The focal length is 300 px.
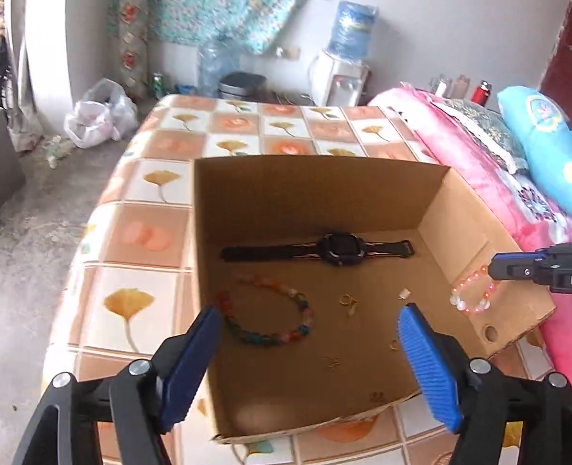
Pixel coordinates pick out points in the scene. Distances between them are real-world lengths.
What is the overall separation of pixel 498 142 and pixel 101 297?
779mm

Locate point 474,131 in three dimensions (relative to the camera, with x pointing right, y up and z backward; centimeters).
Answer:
(45.4, 24.9, -57.8)

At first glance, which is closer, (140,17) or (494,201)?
(494,201)

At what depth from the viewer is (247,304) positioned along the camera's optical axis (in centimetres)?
27.9

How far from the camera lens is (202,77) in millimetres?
1601

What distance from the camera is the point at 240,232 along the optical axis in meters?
0.318

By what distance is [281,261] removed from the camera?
0.321m

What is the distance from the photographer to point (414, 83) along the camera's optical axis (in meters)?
1.891

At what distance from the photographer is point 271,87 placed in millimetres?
1869

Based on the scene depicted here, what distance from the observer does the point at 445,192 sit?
329 millimetres

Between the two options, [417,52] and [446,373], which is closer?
[446,373]

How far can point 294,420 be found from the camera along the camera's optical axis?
0.678 feet

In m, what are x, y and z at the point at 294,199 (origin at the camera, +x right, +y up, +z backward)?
(0.009, 0.034, -0.304)

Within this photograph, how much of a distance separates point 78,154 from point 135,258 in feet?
4.344

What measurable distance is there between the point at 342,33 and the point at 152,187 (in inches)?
66.00

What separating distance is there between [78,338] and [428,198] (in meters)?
0.433

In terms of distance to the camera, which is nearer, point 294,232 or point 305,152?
point 294,232

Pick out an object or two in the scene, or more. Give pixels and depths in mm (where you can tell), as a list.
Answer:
- tiled cover (156, 227): 327 mm
- cardboard box (261, 169): 270 mm
- pink bead bracelet (474, 296)
